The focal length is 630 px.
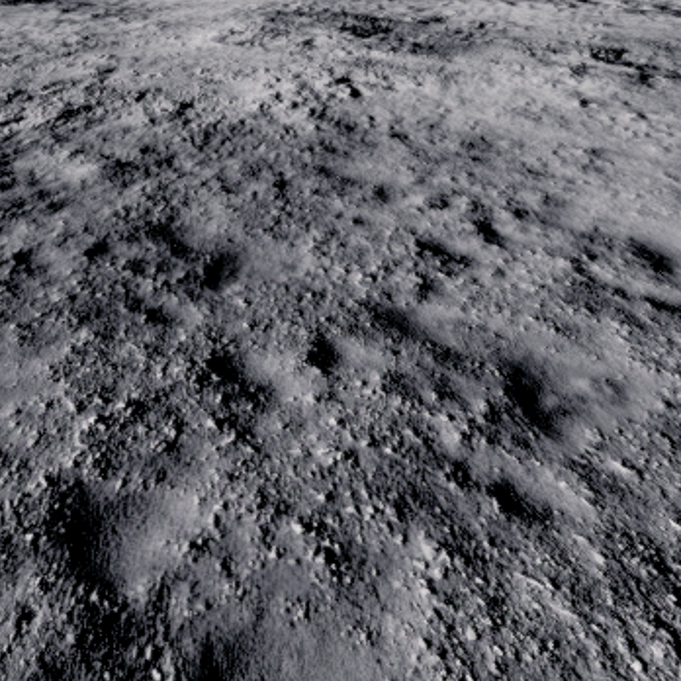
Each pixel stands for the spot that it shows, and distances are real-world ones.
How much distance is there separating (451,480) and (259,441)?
1.51 m

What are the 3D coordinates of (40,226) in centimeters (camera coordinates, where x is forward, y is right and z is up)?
(933, -484, 182)

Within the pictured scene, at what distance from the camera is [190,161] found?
12686 millimetres

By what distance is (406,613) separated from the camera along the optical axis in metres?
4.18

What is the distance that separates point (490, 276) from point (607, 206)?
3510 millimetres

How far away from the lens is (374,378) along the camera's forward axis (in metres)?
6.33

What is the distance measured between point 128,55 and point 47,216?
803 inches

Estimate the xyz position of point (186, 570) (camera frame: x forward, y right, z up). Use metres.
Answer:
(4.23, -1.01, -1.44)

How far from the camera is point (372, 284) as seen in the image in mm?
8176

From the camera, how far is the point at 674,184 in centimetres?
1153

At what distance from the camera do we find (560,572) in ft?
15.1

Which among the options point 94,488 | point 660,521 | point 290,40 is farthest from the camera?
point 290,40

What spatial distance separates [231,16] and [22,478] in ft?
142

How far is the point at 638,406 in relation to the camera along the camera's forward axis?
633cm

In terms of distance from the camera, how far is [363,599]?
4218 mm

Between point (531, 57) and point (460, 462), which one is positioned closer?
point (460, 462)

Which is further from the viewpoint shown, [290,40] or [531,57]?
[290,40]

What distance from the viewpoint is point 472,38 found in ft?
90.0

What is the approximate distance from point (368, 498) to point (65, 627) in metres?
2.20

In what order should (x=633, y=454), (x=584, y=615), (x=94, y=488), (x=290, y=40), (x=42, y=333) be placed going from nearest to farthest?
(x=584, y=615) < (x=94, y=488) < (x=633, y=454) < (x=42, y=333) < (x=290, y=40)

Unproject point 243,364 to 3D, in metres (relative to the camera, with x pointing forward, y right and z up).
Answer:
(6.36, -1.00, -0.22)

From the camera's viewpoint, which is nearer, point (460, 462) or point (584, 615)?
point (584, 615)

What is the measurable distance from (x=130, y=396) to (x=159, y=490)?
1265mm
